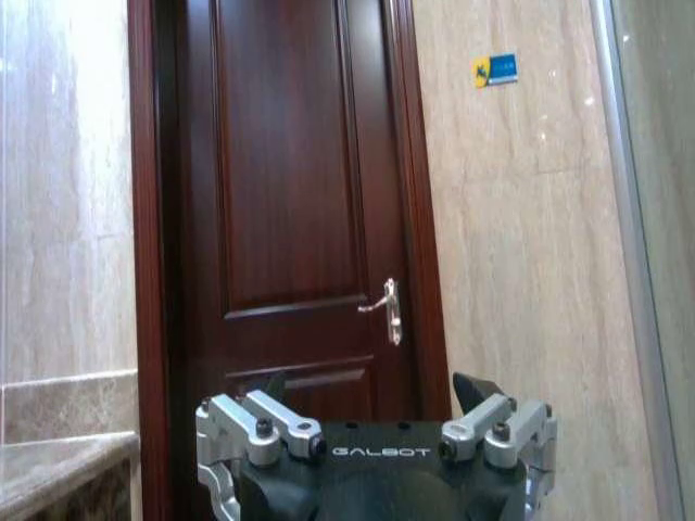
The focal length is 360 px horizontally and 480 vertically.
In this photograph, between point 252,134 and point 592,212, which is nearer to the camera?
point 592,212

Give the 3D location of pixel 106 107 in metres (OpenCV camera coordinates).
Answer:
(-0.715, -0.336, 1.018)

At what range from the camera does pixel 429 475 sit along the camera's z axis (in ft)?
0.39

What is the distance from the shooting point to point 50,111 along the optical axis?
1.02 meters

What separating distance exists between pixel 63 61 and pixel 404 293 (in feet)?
3.67

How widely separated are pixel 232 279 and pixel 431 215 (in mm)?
594

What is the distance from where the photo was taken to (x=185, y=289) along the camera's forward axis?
3.460 feet

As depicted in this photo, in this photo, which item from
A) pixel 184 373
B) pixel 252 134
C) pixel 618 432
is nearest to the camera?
pixel 618 432

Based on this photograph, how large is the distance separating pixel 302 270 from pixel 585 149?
82.3 cm

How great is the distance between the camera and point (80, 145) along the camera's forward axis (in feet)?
3.32

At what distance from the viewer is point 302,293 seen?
3.429 feet

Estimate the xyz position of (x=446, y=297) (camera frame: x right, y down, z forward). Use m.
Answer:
(0.246, 0.070, 0.934)

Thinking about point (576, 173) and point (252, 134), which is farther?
point (252, 134)

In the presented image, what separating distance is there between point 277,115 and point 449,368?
2.470 ft

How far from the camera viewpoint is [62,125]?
101.8 cm

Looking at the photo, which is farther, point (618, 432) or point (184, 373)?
point (184, 373)

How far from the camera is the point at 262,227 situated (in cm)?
106.8

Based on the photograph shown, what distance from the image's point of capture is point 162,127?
101.8 centimetres

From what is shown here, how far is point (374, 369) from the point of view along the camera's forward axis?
101.5 cm

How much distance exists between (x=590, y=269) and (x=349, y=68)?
2.642ft

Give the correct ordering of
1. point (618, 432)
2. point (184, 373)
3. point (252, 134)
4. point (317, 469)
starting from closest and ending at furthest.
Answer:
point (317, 469) < point (618, 432) < point (184, 373) < point (252, 134)

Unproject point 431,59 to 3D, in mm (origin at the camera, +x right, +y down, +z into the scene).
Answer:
(220, -431, 999)

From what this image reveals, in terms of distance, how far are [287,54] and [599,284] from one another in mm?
1022
